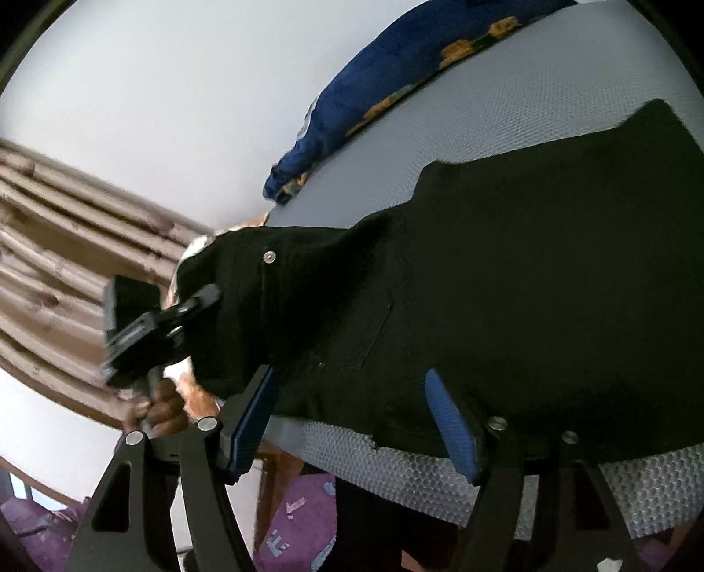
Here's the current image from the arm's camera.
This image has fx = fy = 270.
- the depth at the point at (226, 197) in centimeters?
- 83.4 cm
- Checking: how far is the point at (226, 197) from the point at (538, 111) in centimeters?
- 92.1 cm
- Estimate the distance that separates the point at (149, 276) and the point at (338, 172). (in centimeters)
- 111.3 cm
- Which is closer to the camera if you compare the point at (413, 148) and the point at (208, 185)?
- the point at (413, 148)
